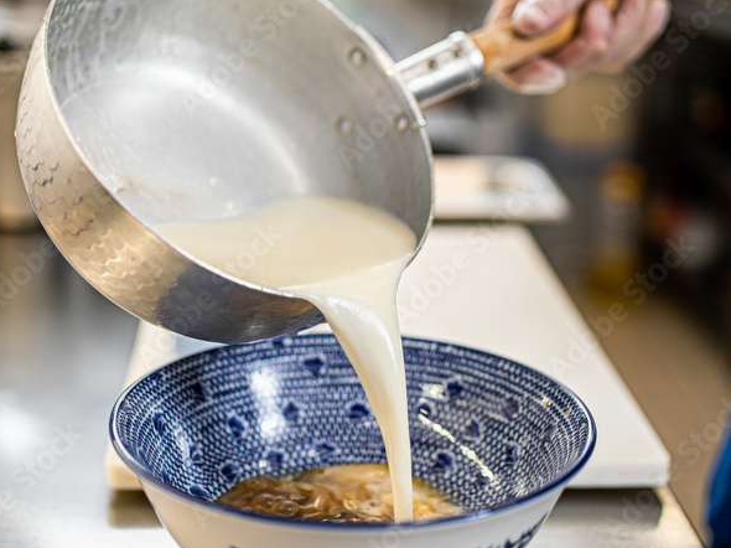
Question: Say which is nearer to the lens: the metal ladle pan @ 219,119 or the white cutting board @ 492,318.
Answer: the metal ladle pan

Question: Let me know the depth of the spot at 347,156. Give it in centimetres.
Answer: 82.5 centimetres

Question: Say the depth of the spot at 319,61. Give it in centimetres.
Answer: 81.8 centimetres

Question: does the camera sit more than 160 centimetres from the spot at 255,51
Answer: no

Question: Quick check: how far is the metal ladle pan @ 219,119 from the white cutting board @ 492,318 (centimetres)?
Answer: 23.9 centimetres

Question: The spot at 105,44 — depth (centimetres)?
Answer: 77.8 centimetres

